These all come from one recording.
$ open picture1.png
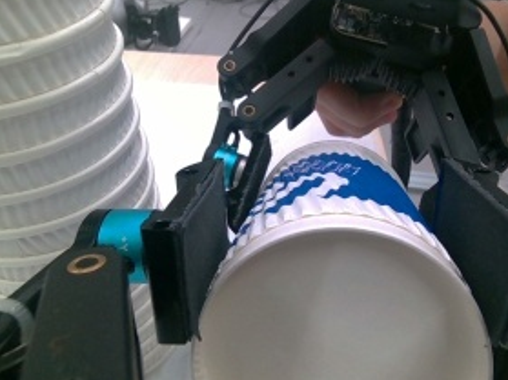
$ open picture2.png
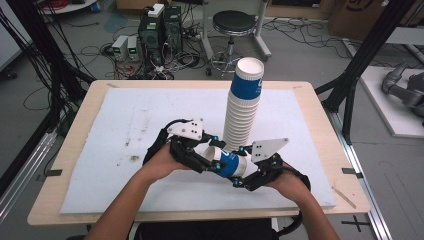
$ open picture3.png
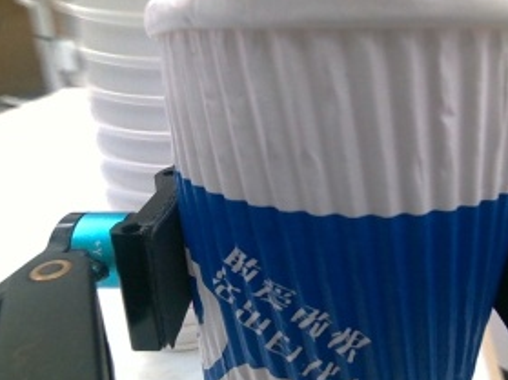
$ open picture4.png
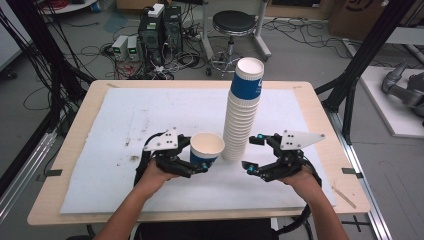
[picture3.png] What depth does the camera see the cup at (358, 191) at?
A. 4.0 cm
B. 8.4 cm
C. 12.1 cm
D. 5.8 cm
D.
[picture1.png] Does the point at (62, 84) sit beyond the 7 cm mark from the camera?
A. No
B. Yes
B.
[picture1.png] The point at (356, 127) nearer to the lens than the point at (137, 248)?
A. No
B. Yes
A.
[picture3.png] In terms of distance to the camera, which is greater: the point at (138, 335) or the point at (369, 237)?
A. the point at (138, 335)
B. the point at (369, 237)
A.
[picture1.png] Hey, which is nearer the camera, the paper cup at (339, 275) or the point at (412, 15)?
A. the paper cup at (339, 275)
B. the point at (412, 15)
A.
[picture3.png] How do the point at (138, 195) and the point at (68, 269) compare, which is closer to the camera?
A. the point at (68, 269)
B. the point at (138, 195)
A.
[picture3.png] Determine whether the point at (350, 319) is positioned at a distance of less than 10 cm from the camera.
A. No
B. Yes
B.
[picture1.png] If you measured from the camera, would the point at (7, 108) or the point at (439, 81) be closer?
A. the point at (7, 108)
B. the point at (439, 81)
A.
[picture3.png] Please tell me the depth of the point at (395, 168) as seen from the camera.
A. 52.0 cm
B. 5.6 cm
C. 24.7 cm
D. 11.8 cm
B.
